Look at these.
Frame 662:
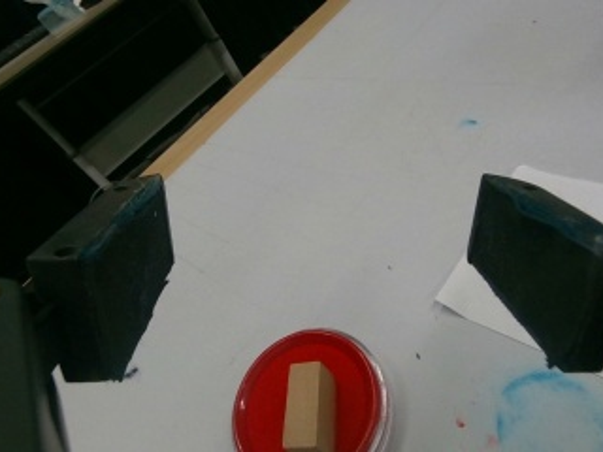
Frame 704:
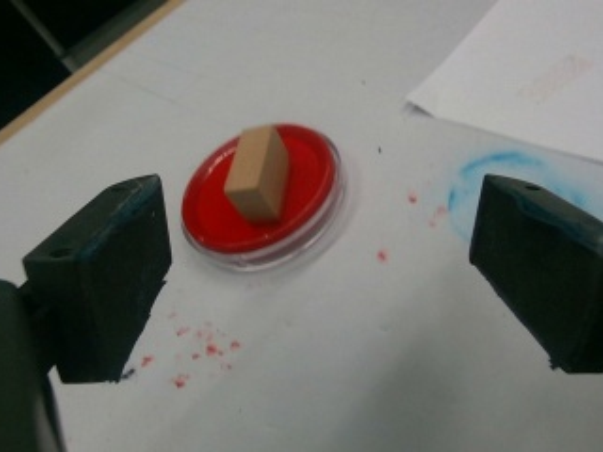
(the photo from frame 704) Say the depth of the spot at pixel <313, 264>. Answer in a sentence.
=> Its depth is about 17.0cm.
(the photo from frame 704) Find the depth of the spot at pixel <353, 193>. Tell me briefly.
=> Approximately 18.5cm.
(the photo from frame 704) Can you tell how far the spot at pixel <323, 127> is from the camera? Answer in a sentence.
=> I'd say 22.1cm.
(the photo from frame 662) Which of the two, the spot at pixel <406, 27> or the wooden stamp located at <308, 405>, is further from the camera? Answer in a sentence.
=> That would be the spot at pixel <406, 27>.
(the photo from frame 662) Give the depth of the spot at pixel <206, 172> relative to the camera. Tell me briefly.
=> Close to 40.8cm.
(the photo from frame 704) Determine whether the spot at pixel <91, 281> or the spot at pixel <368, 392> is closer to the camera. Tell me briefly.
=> The spot at pixel <91, 281>, I think.
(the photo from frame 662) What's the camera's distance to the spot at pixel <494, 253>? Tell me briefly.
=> 9.8cm or so.
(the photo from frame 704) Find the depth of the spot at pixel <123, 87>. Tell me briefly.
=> Depth: 34.5cm.
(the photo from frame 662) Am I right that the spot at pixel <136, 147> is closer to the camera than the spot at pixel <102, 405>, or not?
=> Nope.
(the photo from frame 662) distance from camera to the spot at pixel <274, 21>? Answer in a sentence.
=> It's 192.0cm away.
